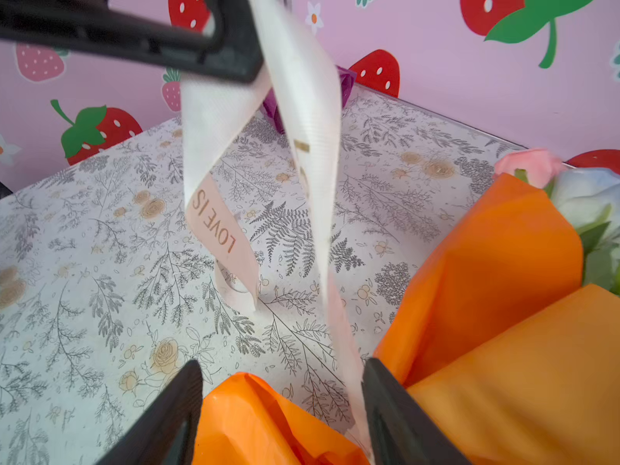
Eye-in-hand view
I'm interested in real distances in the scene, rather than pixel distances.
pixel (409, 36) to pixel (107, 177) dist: 23.5 inches.
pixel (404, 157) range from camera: 16.4 inches.
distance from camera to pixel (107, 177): 17.4 inches.
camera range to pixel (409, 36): 18.9 inches.
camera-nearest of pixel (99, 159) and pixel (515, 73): Pixel (515, 73).
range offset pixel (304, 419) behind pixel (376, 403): 3.2 inches.
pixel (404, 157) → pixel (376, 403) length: 15.2 inches.
